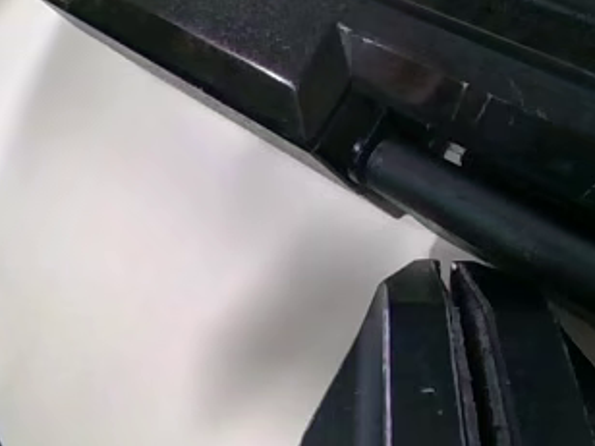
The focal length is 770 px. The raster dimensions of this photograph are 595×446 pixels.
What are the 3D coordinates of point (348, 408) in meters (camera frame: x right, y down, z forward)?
(0.005, 0.016, 0.066)

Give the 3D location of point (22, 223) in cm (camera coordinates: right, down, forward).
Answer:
(-5.5, 0.0, 15.5)

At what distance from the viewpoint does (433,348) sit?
69mm

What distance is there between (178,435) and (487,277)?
0.064 meters

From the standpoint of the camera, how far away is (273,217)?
0.398 feet

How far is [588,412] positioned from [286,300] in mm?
60

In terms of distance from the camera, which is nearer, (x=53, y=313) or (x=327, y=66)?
(x=327, y=66)

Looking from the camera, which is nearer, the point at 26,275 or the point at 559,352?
the point at 559,352

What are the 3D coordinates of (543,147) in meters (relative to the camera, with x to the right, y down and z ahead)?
(0.023, -0.007, 0.068)

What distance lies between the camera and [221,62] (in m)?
0.085

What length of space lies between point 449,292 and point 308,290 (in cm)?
3.9

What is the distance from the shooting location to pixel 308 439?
6.5 centimetres

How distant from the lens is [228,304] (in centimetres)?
12.2

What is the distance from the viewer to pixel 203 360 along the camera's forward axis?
122mm

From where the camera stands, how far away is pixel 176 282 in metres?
0.129

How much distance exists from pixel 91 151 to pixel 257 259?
1.87 inches

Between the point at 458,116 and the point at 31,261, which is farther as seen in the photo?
the point at 31,261

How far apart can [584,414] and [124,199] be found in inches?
3.84

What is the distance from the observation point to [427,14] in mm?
76

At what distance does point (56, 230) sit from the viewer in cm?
14.8
